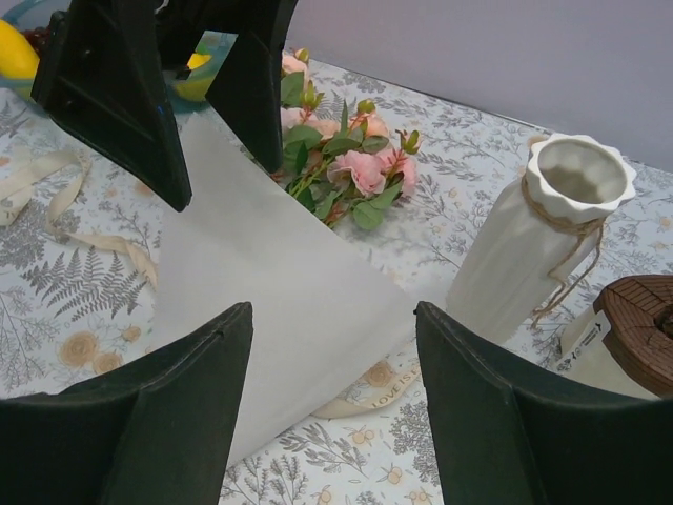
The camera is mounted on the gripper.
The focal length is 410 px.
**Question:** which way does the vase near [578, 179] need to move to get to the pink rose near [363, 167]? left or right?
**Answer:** left

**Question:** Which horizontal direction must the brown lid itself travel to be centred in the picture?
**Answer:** left

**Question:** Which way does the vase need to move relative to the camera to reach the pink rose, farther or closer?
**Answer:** farther

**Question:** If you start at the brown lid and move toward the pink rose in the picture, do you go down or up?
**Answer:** up

